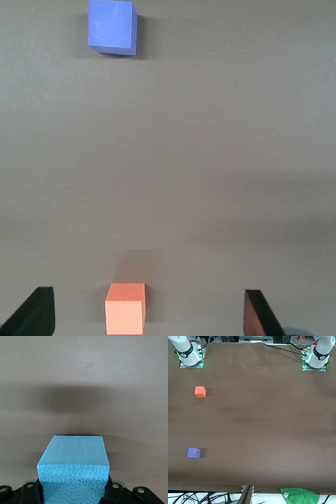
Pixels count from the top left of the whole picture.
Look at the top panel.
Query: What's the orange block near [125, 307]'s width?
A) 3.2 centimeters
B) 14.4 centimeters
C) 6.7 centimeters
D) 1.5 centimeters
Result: C
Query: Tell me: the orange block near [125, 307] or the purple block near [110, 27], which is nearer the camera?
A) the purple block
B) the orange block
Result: A
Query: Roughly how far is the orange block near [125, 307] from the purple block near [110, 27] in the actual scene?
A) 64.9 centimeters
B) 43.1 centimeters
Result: B
